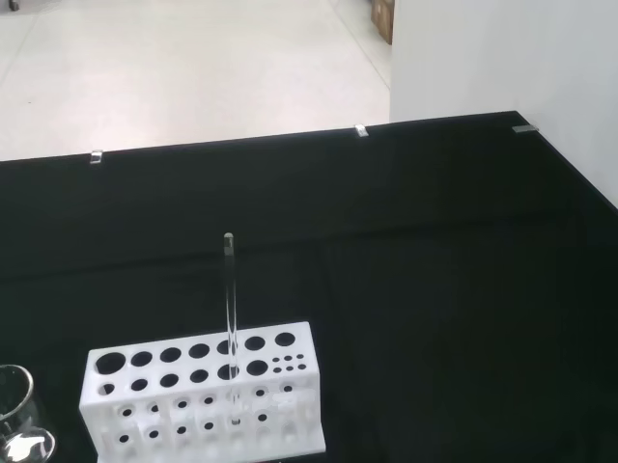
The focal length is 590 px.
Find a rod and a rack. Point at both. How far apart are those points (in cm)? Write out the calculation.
Rod: at (229, 310), depth ≈ 55.2 cm
Rack: at (199, 392), depth ≈ 56.9 cm
Difference in the image plane ≈ 8.6 cm
Depth difference = 56.9 − 55.2 = 1.7 cm
Distance = √(difference in the image plane² + depth difference²) = √(8.6² + 1.7²) = 8.8 cm
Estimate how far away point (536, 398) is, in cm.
66.1
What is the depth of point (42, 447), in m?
0.598
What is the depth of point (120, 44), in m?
3.491
